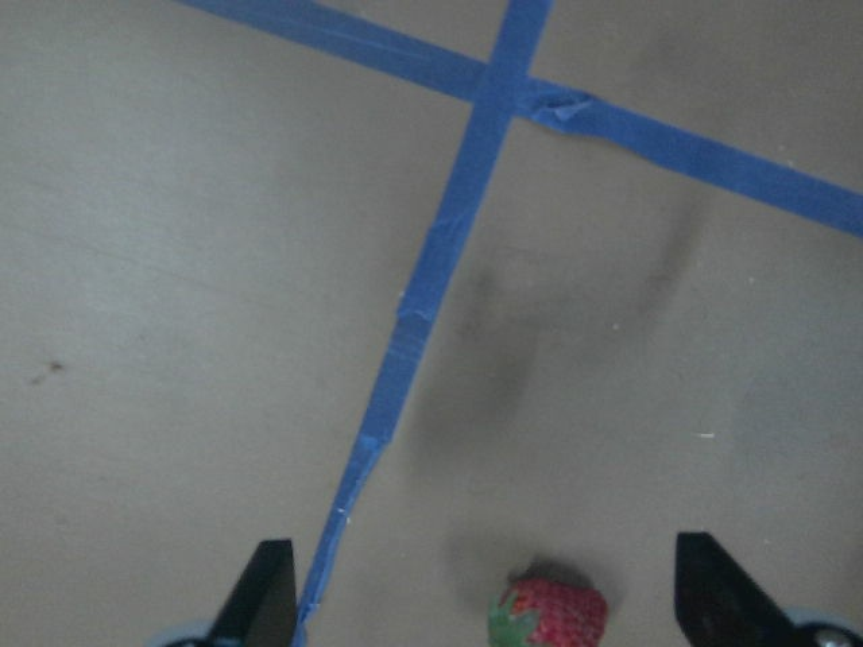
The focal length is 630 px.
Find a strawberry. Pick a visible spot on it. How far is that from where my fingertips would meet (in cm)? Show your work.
Where the fingertips would meet: at (481, 550), depth ≈ 16.0 cm
Strawberry: at (541, 612), depth ≈ 17.7 cm
Ahead = object depth − fingertip depth = 17.7 − 16.0 = 1.7 cm
Right of the fingertips ≈ 1.8 cm
Down from the fingertips ≈ 2.4 cm
Straight-line distance = √(ahead² + right² + down²) = √(1.7² + 1.8² + 2.4²) = 3.4 cm
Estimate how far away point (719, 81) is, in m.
0.153
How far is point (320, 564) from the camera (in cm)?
19.8
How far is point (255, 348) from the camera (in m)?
0.176
